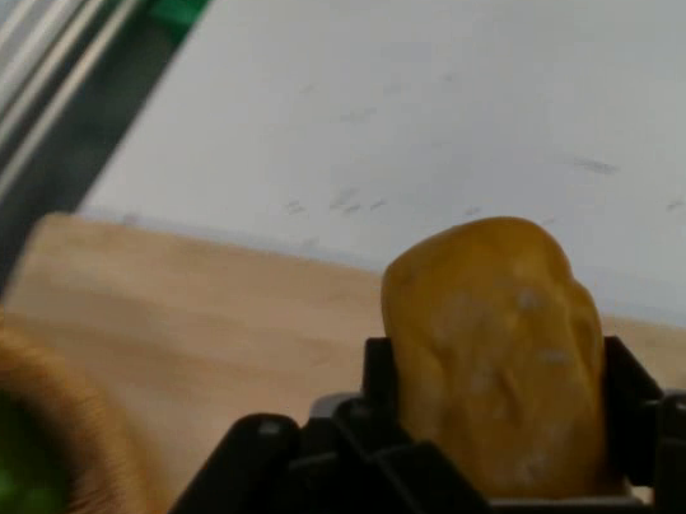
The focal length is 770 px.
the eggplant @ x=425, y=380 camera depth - Can't see any eggplant.
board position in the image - x=197, y=309
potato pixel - x=497, y=354
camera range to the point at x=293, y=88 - 527 millimeters.
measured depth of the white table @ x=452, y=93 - 495 millimeters.
